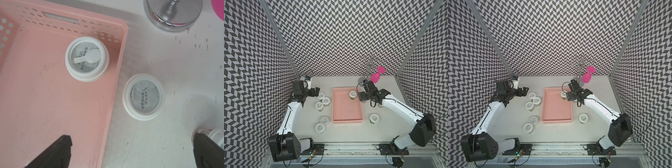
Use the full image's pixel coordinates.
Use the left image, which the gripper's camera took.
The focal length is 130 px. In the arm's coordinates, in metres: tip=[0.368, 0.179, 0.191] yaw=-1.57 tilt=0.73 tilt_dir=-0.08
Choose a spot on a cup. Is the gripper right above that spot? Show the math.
Cup: at (143, 97)
Where the gripper would land: (118, 115)
Error right in the picture ≈ 0.037 m
Error up in the picture ≈ 0.032 m
Picture right, in the arm's axes = (cos(yaw), sin(yaw)) = (cos(-1.57), sin(-1.57)) = (0.001, -1.000)
Picture up, in the arm's axes = (-sin(yaw), cos(yaw)) = (1.000, 0.001)
Move = error right × picture right + error up × picture up = 0.037 × (0.001, -1.000) + 0.032 × (1.000, 0.001) = (0.032, -0.037) m
Target = tip + move = (0.368, 0.179) + (0.032, -0.037) = (0.400, 0.142) m
Length of the move = √(0.032² + (-0.037)²) = 0.049 m
Lined up (within 0.02 m)? 0.049 ≥ 0.02, so no
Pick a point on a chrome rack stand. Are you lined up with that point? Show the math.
Chrome rack stand: at (173, 0)
Where the gripper would land: (118, 115)
Error right in the picture ≈ 0.129 m
Error up in the picture ≈ 0.253 m
Picture right, in the arm's axes = (cos(yaw), sin(yaw)) = (cos(-1.57), sin(-1.57)) = (0.001, -1.000)
Picture up, in the arm's axes = (-sin(yaw), cos(yaw)) = (1.000, 0.001)
Move = error right × picture right + error up × picture up = 0.129 × (0.001, -1.000) + 0.253 × (1.000, 0.001) = (0.253, -0.129) m
Target = tip + move = (0.368, 0.179) + (0.253, -0.129) = (0.621, 0.050) m
Length of the move = √(0.253² + (-0.129)²) = 0.284 m
Lined up (within 0.02 m)? 0.284 ≥ 0.02, so no
